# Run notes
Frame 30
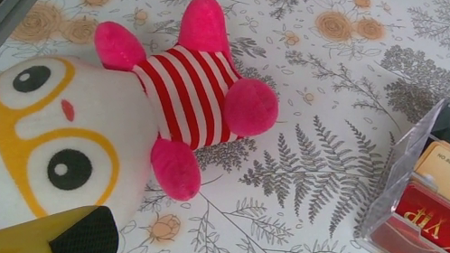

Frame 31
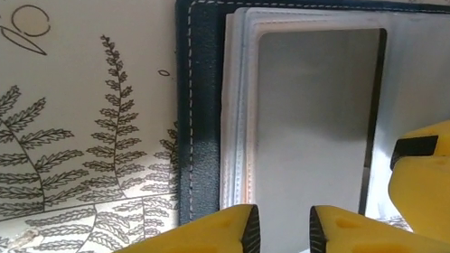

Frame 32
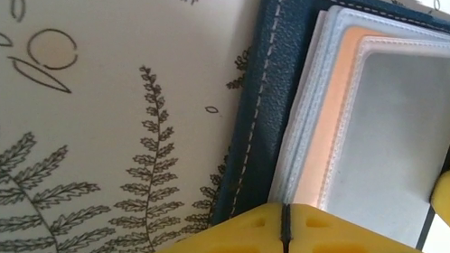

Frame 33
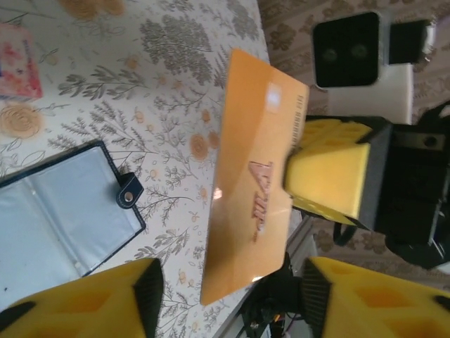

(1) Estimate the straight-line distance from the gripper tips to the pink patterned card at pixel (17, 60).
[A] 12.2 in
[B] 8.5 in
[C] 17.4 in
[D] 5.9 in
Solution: [B] 8.5 in
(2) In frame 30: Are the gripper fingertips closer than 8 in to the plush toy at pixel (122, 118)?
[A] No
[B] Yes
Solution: [B] Yes
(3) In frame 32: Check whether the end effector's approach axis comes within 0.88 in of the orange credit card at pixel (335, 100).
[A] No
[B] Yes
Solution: [A] No
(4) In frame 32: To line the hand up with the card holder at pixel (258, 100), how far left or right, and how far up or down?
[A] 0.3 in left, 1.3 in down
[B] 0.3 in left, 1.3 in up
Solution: [B] 0.3 in left, 1.3 in up
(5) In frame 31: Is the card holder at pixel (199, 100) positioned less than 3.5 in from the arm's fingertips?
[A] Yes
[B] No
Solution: [A] Yes
